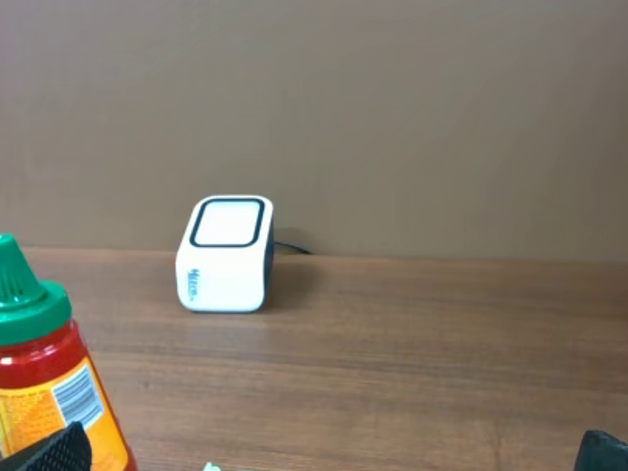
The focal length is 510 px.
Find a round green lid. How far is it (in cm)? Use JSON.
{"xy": [20, 311], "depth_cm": 22.0}
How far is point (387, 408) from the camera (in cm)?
38.2
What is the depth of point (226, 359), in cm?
44.3
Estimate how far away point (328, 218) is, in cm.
62.5
